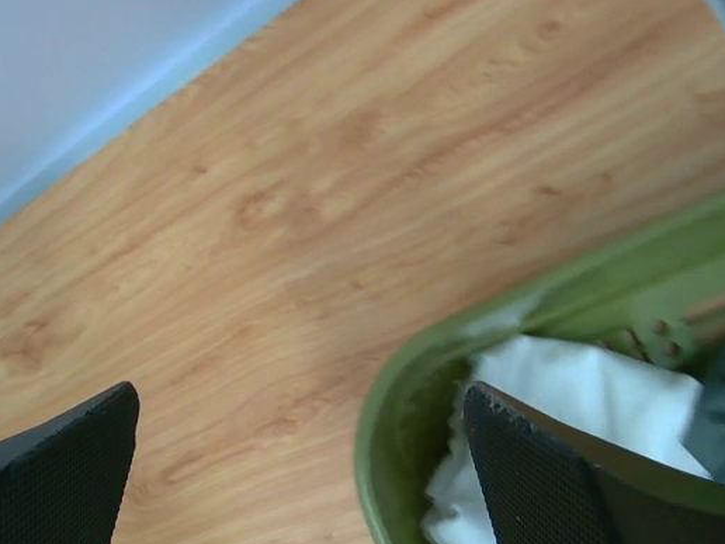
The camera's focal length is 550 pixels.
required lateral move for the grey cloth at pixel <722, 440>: right
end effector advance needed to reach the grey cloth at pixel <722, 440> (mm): 56
